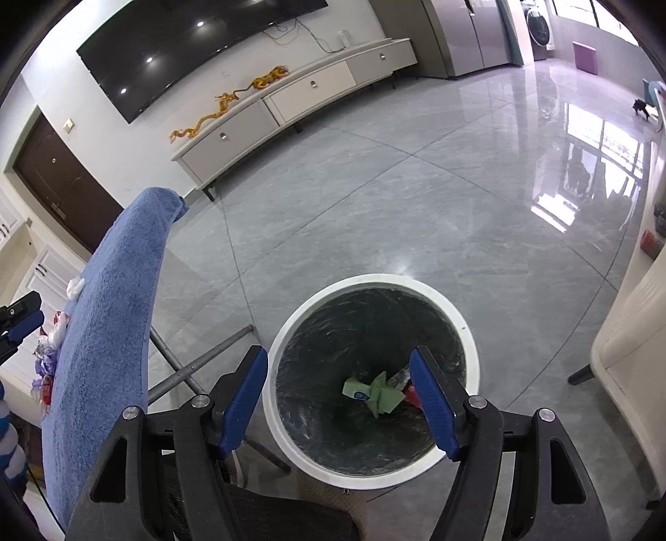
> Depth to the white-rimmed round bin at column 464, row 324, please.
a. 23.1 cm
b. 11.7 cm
a
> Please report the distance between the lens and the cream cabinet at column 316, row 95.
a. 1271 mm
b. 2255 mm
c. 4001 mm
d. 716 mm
a
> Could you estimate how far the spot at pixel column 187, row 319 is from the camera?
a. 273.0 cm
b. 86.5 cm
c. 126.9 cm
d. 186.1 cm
b
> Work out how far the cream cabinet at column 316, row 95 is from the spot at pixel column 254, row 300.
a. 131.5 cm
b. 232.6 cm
a
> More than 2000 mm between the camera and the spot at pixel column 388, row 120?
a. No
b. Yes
a
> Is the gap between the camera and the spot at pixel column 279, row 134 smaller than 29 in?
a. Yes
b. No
b
